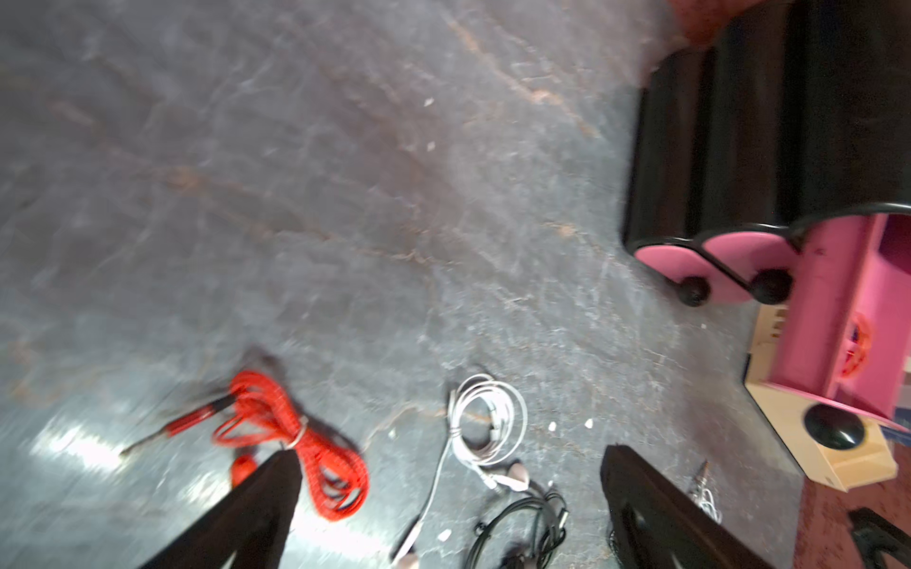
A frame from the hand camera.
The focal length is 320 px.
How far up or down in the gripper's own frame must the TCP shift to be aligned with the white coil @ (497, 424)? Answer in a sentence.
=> The up/down offset of the white coil @ (497, 424) from the tool axis, in gripper coordinates, is 108 mm down.
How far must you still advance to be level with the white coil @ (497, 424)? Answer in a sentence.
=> In the pointing direction, the distance still to close between the jaws and the white coil @ (497, 424) is 105 mm.
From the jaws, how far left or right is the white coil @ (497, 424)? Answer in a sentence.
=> The TCP must translate sideways to align with the white coil @ (497, 424), by 34 mm to the right.
